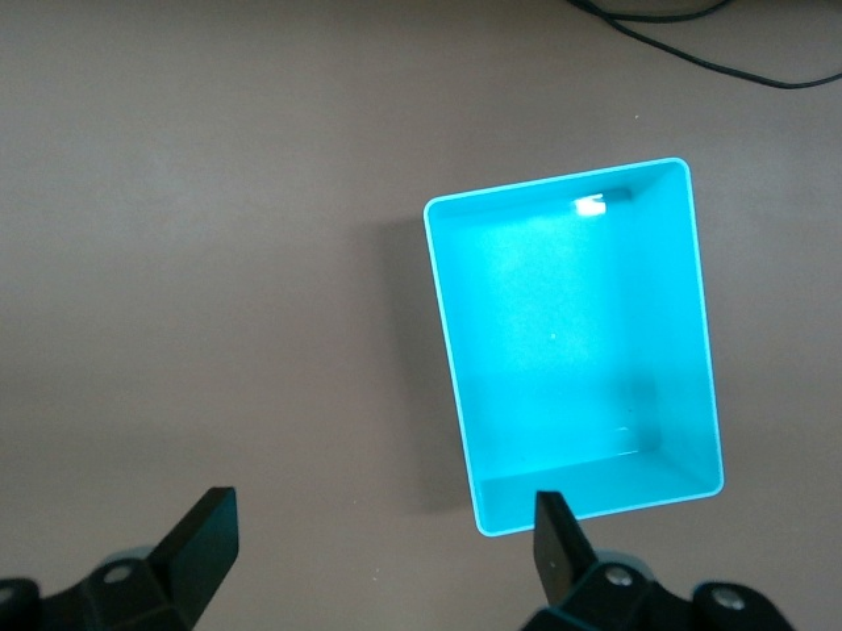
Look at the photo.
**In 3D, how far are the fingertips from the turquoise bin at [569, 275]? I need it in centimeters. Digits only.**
43.9

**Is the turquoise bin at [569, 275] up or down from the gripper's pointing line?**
up

